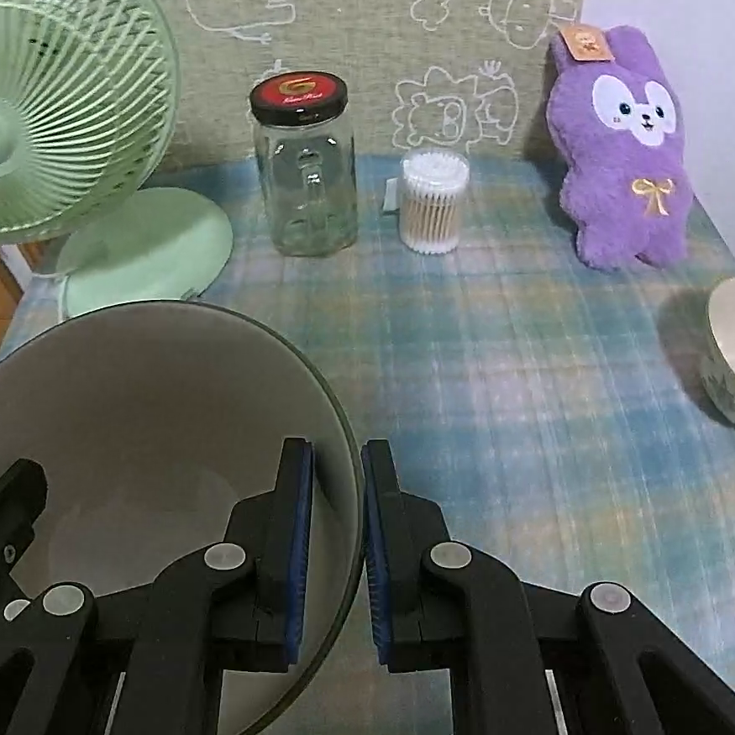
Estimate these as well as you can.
Q1. If a robot sorting these two by position mixed up its rule and ordered them right-to-left instead of left-to-right, which comes first, the jar or the green fan?
A1. the jar

Q2. If a function returns true when its first argument is farther from the camera, does `check(the purple plush toy, the green fan)` return true?
A2. yes

Q3. Which direction, right or left, in the image should the purple plush toy be carried to place it onto the jar?
A3. left

Q4. Where would you grab the green fan, its right or left side, to pull it out toward the nearest side edge of the image?
A4. left

Q5. Dragging the purple plush toy to the left in the image: away from the centre or toward the centre?
A5. toward the centre

